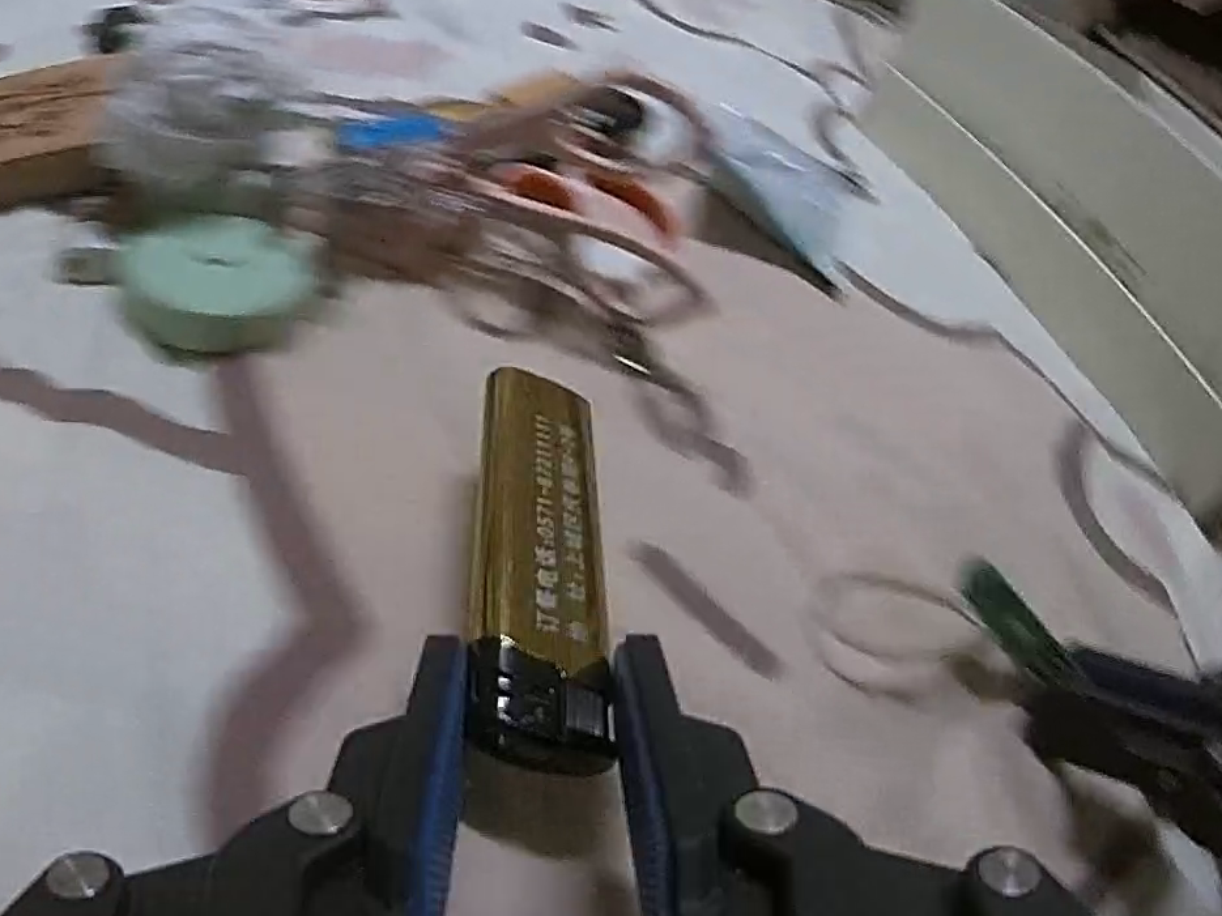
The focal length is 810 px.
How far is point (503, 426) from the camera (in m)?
0.149
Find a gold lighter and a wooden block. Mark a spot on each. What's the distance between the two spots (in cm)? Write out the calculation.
Gold lighter: at (539, 603), depth: about 12.3 cm
Wooden block: at (8, 143), depth: about 18.3 cm
Offset in the image plane: about 19.1 cm
Depth offset = 18.3 - 12.3 = 6.0 cm
Straight-line distance = sqrt(offset in the image plane^2 + depth offset^2) = sqrt(19.1^2 + 6.0^2) = 20.0 cm
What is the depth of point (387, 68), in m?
0.304
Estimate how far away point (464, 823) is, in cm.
11.7
